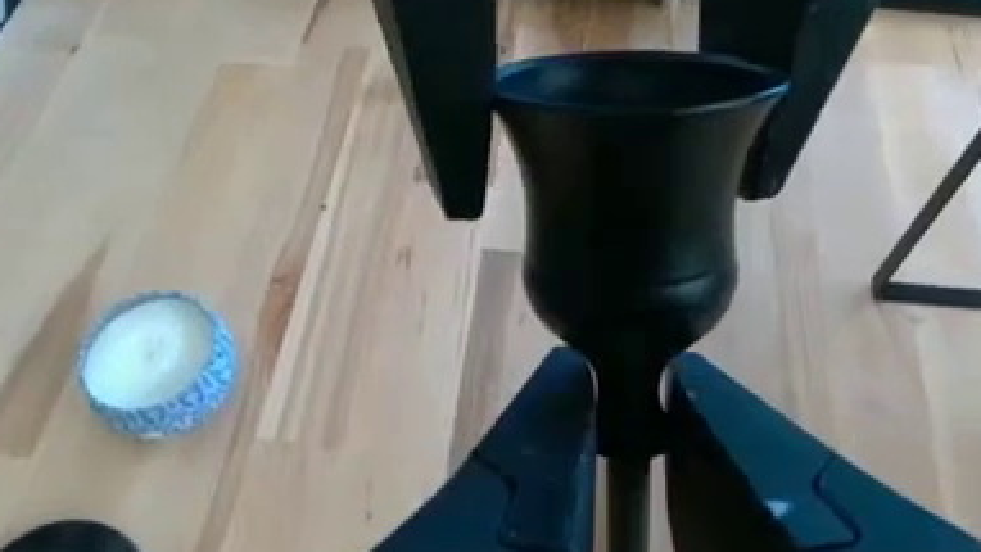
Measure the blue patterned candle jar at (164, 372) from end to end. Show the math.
True size ≈ 6.7 cm
Endpoints: (107, 315), (209, 417)
Size in the image = sqrt((209 - 107)^2 + (417 - 315)^2) = 144 px
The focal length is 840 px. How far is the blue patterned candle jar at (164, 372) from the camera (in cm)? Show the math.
Depth = focal length * true size / size in the image = 840 * 6.7 / 144 = 39.1 cm
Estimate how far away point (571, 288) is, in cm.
9.4
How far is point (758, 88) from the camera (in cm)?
9.2
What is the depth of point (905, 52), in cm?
54.2
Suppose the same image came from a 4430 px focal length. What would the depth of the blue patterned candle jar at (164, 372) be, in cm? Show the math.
Depth = focal length * true size / size in the image = 4430 * 6.7 / 144 = 206.1 cm
